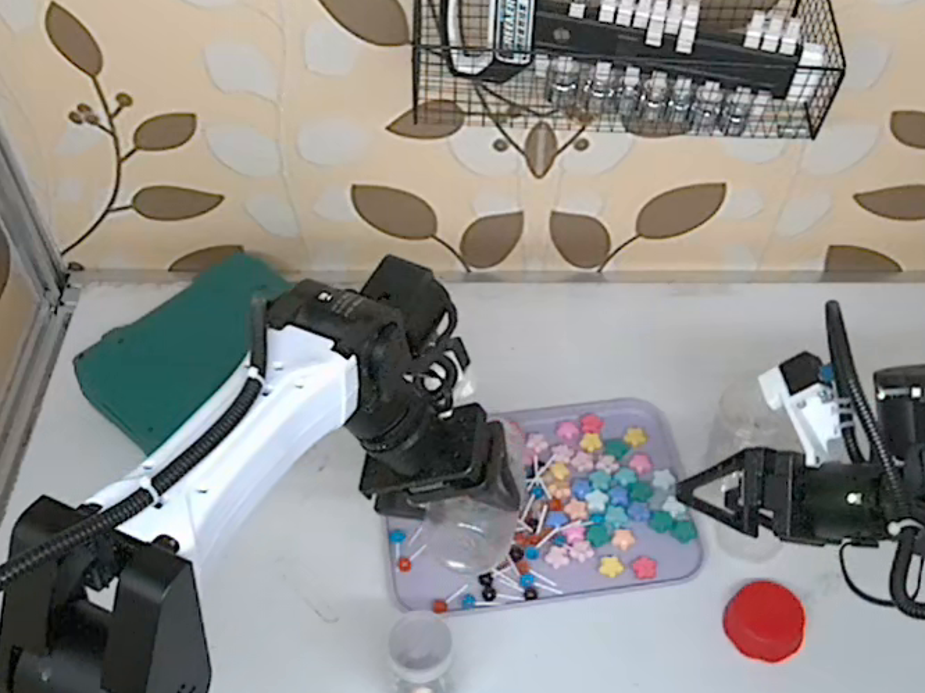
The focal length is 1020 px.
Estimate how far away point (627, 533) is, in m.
0.995
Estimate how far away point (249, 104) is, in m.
1.081
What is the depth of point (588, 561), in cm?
97.7
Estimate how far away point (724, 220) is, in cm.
118.9
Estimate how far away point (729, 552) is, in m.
0.995
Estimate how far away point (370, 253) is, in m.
1.231
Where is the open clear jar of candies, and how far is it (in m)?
(421, 649), 0.846 m
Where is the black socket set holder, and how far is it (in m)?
(646, 54), 0.846 m
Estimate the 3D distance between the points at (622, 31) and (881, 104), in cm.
38.2
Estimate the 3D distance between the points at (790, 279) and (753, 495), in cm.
58.2
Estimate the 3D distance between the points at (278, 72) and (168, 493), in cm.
64.7
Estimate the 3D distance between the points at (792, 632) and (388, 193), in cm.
64.1
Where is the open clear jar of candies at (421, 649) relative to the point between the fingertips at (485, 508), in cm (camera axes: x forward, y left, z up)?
-0.6, 5.3, -11.5
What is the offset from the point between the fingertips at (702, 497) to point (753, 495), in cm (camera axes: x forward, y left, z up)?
-9.4, -1.7, 1.3
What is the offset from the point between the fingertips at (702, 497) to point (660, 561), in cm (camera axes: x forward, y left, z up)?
12.7, 1.2, -7.6
